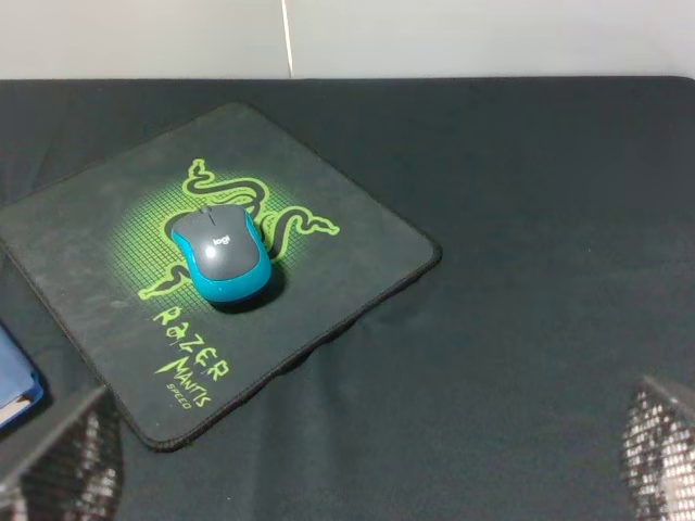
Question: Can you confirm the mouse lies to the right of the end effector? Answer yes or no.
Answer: no

